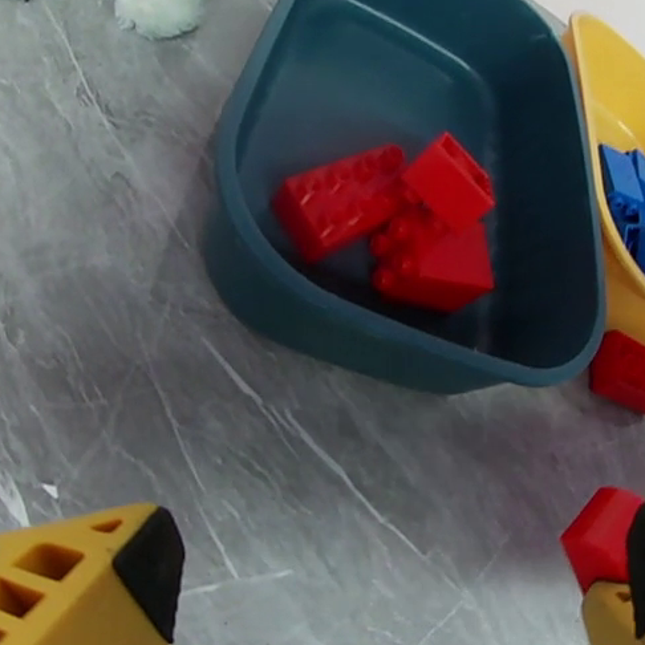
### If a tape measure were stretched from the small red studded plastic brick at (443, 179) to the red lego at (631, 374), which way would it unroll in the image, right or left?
right

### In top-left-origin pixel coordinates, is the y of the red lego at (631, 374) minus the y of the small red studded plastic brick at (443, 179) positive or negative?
positive

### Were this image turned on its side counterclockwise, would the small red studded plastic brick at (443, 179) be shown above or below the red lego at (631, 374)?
below

